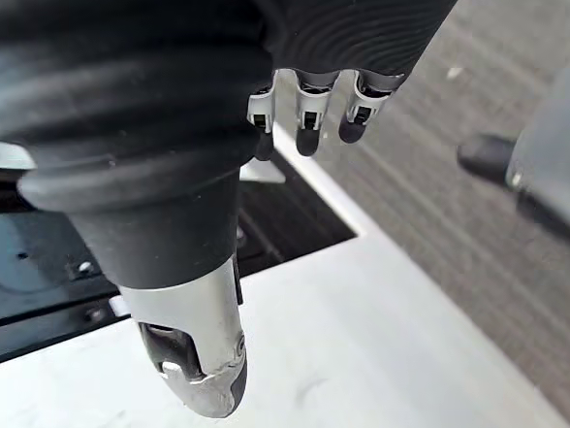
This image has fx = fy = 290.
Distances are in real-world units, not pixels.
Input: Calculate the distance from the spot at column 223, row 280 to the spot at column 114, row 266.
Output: A straight line from the spot at column 223, row 280 to the spot at column 114, row 266 would be 2.2 centimeters long.
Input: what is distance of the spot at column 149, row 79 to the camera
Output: The spot at column 149, row 79 appears at a camera distance of 4.4 centimeters.
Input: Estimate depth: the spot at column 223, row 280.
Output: The spot at column 223, row 280 sits 6.6 centimeters from the camera.
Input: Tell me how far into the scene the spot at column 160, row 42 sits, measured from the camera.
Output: The spot at column 160, row 42 appears at a camera distance of 4.3 centimeters.
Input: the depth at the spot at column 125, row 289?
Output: From the lens, the spot at column 125, row 289 is about 6.2 centimeters away.
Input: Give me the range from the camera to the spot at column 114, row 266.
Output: The spot at column 114, row 266 lies at roughly 5.9 centimeters from the camera.
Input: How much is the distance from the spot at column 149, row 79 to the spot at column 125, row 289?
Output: The actual distance between the spot at column 149, row 79 and the spot at column 125, row 289 is close to 4.3 centimeters.
